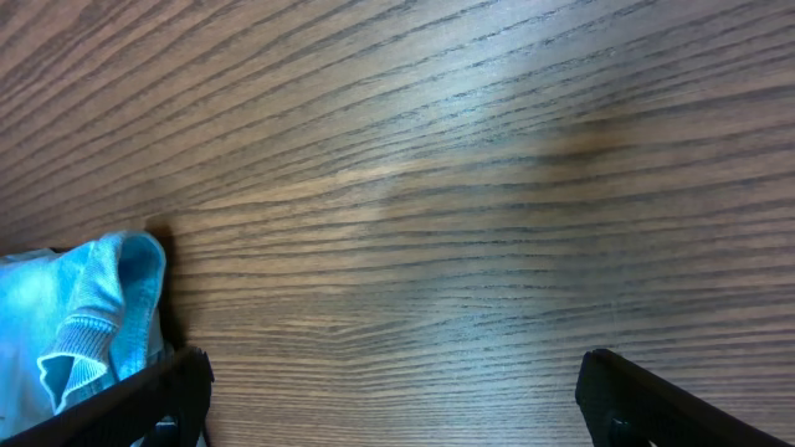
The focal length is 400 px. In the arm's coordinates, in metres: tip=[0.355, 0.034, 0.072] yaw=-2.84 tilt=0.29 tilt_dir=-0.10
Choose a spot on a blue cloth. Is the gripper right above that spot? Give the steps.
Blue cloth: pixel (81, 339)
Going straight down, the gripper lands at: (446, 246)
Gap right in the image ≈ -0.146 m
Gap up in the image ≈ -0.038 m
Image right, in the arm's axes = (cos(yaw), sin(yaw)) = (cos(-2.84), sin(-2.84)) = (-0.955, -0.297)
Image up, in the arm's axes = (-sin(yaw), cos(yaw)) = (0.297, -0.955)
Move = gap right × image right + gap up × image up = -0.146 × (-0.955, -0.297) + (-0.038) × (0.297, -0.955) = (0.128, 0.080) m
Target = tip + move = (0.355, 0.034) + (0.128, 0.080) = (0.483, 0.114) m
Length of the move = √(0.128² + 0.080²) = 0.151 m
Lined up (within 0.02 m)? 0.151 ≥ 0.02, so no
